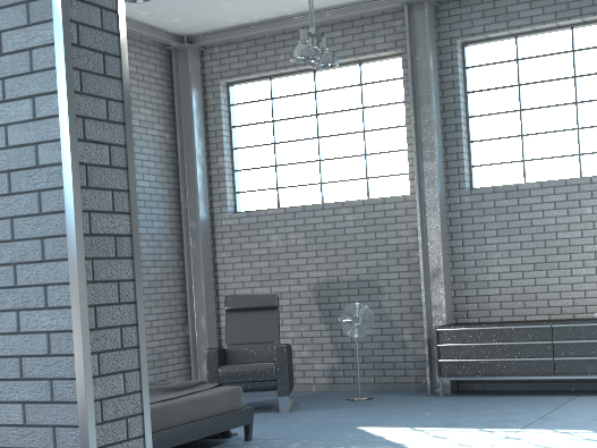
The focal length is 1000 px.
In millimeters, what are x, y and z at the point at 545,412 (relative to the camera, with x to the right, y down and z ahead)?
(2027, 1542, 8134)

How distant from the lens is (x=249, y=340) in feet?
32.0

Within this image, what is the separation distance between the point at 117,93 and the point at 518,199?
7.09 metres

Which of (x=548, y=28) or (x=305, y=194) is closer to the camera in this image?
(x=548, y=28)

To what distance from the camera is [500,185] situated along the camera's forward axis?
32.9ft

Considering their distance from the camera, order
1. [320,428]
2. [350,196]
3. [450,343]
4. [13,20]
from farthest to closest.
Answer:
[350,196] > [450,343] > [320,428] > [13,20]

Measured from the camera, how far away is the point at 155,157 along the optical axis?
437 inches

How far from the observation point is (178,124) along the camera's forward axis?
37.2 feet

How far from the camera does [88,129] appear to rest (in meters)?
3.11

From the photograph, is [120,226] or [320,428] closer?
[120,226]

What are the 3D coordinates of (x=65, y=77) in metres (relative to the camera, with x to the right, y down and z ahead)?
(-0.69, -0.43, 3.04)

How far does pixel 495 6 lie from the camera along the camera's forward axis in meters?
9.96

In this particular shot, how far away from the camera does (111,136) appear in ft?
10.5

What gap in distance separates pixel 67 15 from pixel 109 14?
0.21m

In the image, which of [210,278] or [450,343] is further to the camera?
[210,278]

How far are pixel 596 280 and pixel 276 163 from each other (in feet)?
12.4

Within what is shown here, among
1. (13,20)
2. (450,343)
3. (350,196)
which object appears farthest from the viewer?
(350,196)

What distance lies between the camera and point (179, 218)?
1139 cm

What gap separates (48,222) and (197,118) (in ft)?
27.3

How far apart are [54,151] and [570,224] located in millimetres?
7301

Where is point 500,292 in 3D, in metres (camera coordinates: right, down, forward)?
(1.99, 0.67, 9.86)

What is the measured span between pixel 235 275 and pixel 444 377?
114 inches

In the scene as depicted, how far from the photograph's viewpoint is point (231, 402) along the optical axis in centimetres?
745
